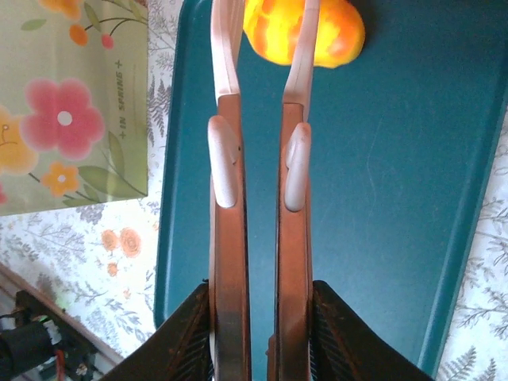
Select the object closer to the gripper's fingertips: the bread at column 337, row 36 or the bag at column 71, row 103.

The bread

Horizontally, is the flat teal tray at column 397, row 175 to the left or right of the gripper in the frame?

Right

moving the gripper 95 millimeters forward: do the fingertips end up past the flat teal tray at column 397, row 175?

No

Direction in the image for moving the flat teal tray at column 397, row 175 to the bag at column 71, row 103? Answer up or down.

Up

